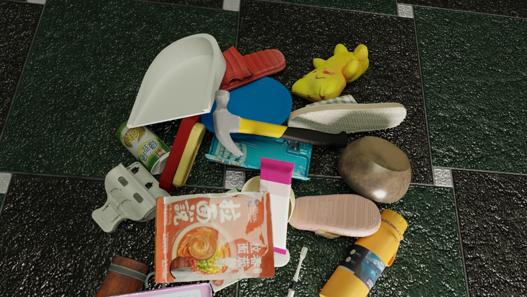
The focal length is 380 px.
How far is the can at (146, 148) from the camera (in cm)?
82.5
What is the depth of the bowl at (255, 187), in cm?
80.4
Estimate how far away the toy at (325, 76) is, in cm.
93.1
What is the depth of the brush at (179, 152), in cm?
79.7
